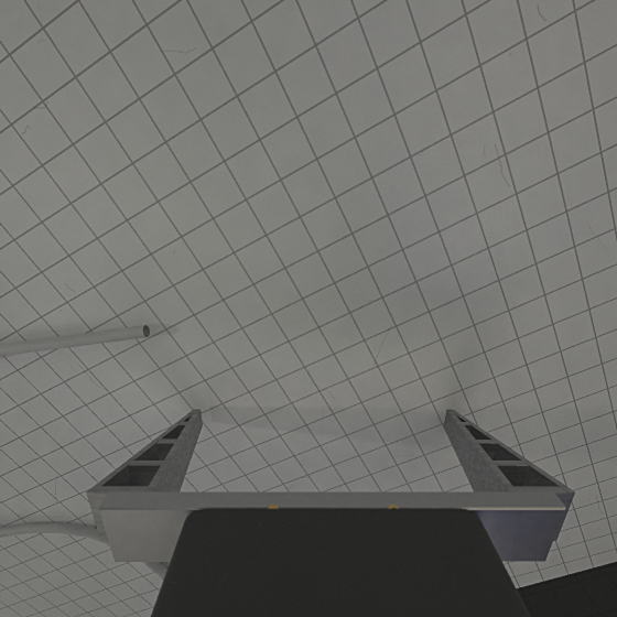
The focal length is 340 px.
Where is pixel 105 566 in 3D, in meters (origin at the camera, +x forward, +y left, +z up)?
(0.193, 0.116, -0.148)

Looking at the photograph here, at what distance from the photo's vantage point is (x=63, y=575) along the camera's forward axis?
19.7 cm

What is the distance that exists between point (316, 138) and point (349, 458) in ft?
0.45

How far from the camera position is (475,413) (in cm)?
14.8

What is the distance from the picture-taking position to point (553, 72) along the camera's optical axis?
100 mm

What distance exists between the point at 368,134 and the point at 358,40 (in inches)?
0.99

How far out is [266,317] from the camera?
0.13 m

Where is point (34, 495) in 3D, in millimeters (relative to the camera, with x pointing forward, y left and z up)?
(172, 139, -95)

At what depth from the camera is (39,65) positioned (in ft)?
0.33

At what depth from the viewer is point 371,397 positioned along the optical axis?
146 mm

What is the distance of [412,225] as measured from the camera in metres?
0.12

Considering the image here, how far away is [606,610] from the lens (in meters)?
0.40

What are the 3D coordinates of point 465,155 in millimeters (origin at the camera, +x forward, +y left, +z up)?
(109, -51, 50)

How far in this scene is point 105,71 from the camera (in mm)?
102
